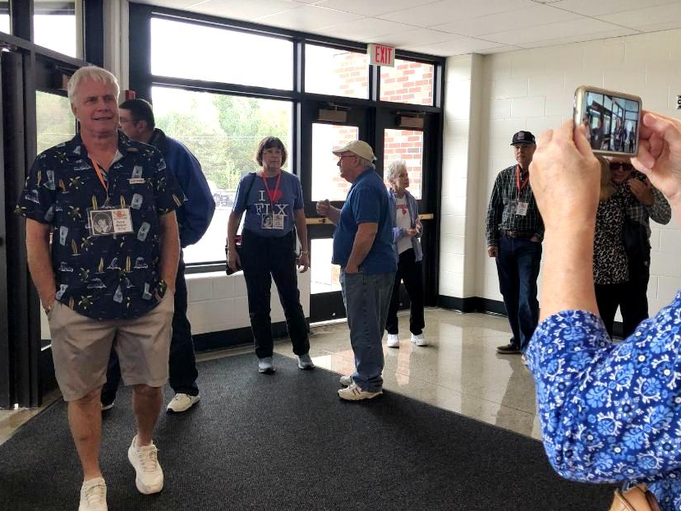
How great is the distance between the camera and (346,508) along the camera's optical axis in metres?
2.65

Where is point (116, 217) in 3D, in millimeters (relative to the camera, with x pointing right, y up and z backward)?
(-810, 139, -2409)

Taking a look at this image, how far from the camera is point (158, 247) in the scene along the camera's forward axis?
2567mm

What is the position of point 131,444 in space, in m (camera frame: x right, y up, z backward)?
(-1.01, -0.91, -3.25)

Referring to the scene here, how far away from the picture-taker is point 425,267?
687 centimetres

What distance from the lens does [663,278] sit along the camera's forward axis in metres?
5.32

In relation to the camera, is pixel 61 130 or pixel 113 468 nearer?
pixel 113 468

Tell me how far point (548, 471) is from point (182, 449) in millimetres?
1710

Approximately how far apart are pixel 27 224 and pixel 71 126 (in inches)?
88.8

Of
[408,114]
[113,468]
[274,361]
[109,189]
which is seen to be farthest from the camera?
[408,114]

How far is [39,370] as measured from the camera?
380cm

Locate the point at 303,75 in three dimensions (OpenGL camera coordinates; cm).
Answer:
(-32, 157, -571)

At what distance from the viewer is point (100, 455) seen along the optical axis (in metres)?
3.12

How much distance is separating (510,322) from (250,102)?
9.05ft

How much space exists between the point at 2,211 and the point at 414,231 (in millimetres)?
2855

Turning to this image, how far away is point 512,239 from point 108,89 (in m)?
3.26

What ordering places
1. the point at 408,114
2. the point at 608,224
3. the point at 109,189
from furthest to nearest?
the point at 408,114 → the point at 608,224 → the point at 109,189

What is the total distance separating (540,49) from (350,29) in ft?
6.11

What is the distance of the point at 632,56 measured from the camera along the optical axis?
17.8 ft

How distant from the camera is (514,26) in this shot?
5238mm

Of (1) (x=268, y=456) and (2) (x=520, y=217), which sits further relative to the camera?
(2) (x=520, y=217)

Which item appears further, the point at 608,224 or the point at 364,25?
the point at 364,25

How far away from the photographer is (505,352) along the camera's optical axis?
5164 mm
